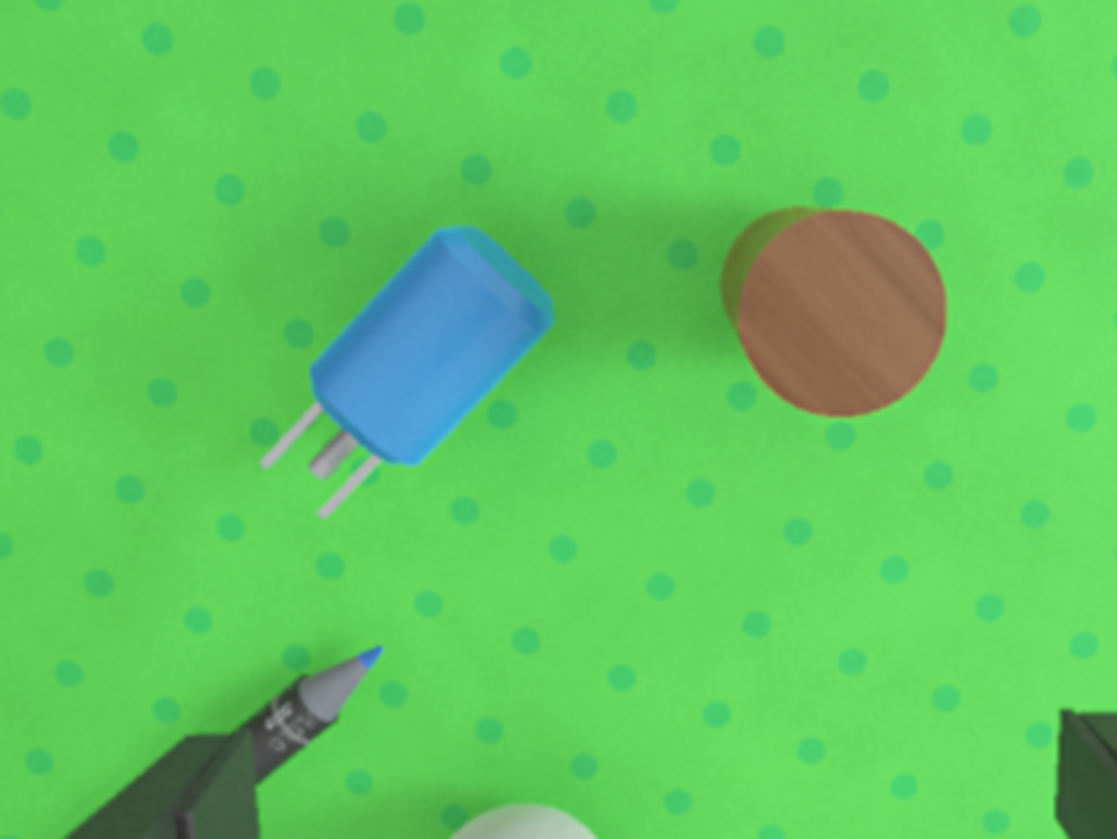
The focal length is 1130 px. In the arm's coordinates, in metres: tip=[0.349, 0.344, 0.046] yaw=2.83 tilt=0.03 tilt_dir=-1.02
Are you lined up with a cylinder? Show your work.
Cylinder: at (833, 308)
Spot straight below the gripper: (662, 509)
Offset right in the picture ≈ 0.024 m
Offset up in the picture ≈ 0.042 m
Picture right, in the arm's axes = (cos(yaw), sin(yaw)) = (cos(2.83), sin(2.83)) = (-0.952, 0.307)
Picture up, in the arm's axes = (-sin(yaw), cos(yaw)) = (-0.307, -0.952)
Move = offset right × picture right + offset up × picture up = 0.024 × (-0.952, 0.307) + 0.042 × (-0.307, -0.952) = (-0.036, -0.033) m
New position = tip + move = (0.349, 0.344) + (-0.036, -0.033) = (0.313, 0.311) m
Length of the move = √((-0.036)² + (-0.033)²) = 0.049 m
Lined up (within 0.02 m)? 0.049 ≥ 0.02, so no
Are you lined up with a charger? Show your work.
Charger: at (422, 356)
Spot straight below the gripper: (662, 509)
Offset right in the picture ≈ -0.037 m
Offset up in the picture ≈ 0.034 m
Picture right, in the arm's axes = (cos(yaw), sin(yaw)) = (cos(2.83), sin(2.83)) = (-0.952, 0.307)
Picture up, in the arm's axes = (-sin(yaw), cos(yaw)) = (-0.307, -0.952)
Move = offset right × picture right + offset up × picture up = -0.037 × (-0.952, 0.307) + 0.034 × (-0.307, -0.952) = (0.025, -0.044) m
New position = tip + move = (0.349, 0.344) + (0.025, -0.044) = (0.374, 0.300) m
Length of the move = √(0.025² + (-0.044)²) = 0.051 m
Lined up (within 0.02 m)? 0.051 ≥ 0.02, so no
